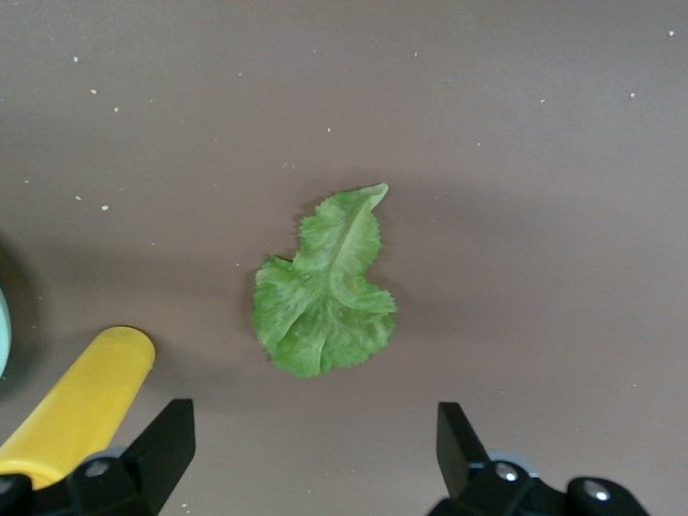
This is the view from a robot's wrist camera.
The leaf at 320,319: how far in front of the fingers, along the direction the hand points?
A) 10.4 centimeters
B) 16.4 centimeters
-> B
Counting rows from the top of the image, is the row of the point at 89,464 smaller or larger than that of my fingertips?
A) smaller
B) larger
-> B
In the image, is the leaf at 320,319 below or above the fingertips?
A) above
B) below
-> A
